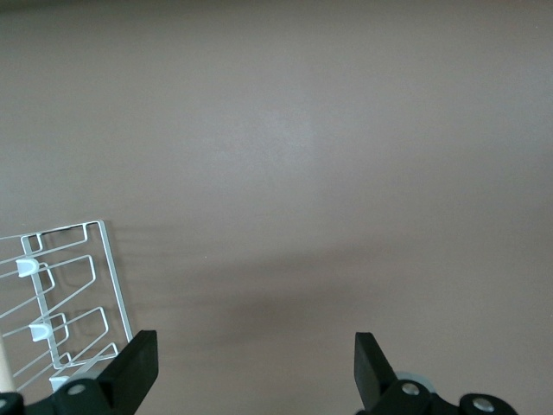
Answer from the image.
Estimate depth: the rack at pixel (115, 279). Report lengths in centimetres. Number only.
54.7
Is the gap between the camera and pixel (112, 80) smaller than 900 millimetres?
yes
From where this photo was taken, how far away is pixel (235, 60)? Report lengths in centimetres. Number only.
51.8
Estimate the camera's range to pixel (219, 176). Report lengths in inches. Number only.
21.0
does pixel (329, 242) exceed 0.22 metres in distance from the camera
yes
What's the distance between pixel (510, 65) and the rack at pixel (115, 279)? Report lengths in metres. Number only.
0.716
